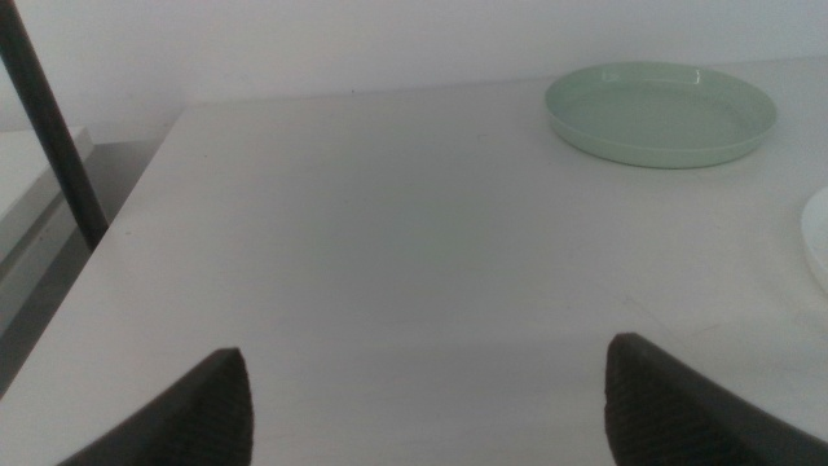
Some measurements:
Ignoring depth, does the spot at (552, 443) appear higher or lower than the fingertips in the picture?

Lower

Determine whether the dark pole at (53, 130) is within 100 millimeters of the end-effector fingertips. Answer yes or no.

No

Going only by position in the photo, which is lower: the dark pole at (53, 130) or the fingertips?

The fingertips

